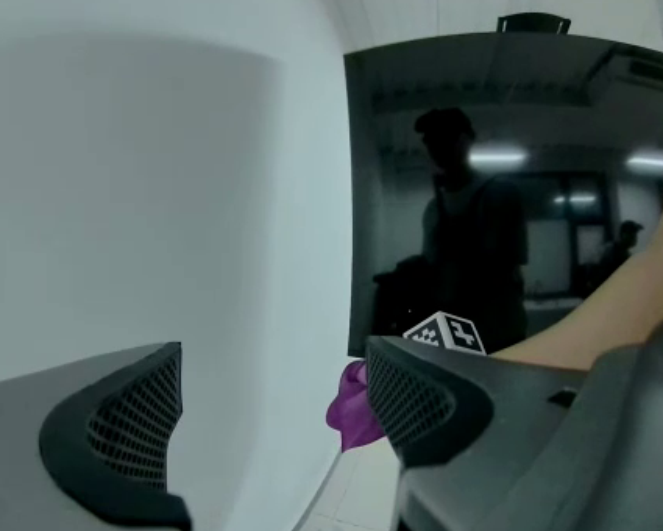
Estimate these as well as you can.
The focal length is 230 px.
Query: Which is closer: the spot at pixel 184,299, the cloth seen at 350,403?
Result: spot at pixel 184,299
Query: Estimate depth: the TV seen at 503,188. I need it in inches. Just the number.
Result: 15.3
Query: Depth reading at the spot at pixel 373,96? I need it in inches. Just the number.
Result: 18.1
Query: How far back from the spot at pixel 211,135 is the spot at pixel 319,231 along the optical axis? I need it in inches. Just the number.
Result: 14.9
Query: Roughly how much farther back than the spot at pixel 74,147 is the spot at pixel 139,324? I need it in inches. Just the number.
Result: 3.5
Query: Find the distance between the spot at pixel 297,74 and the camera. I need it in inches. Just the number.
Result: 20.0
